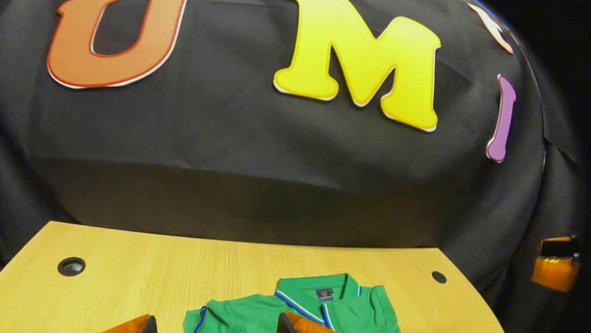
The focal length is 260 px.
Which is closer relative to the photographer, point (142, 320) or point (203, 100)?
point (142, 320)

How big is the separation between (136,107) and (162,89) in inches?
2.16

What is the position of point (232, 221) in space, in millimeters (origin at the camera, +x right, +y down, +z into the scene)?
(-114, 114, 441)

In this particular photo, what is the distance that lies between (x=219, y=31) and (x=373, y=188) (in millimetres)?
427

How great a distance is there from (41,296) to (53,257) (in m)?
0.105

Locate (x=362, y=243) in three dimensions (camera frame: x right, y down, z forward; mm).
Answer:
(164, 190, 552)

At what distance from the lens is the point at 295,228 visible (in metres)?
0.483

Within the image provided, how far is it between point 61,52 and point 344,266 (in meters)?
0.734

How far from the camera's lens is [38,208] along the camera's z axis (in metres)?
0.314

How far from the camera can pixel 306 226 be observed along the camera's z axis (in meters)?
0.488

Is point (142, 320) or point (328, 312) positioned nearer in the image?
point (142, 320)

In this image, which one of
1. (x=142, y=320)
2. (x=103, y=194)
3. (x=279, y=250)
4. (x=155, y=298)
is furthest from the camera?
(x=279, y=250)

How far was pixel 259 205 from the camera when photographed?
0.443 metres

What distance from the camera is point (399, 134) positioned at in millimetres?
477

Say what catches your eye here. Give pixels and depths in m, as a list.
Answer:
- wooden table (98,299): 0.217 m

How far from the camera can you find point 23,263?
19.7 cm

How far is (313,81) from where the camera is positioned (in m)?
0.406

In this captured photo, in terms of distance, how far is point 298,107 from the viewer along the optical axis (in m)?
0.411
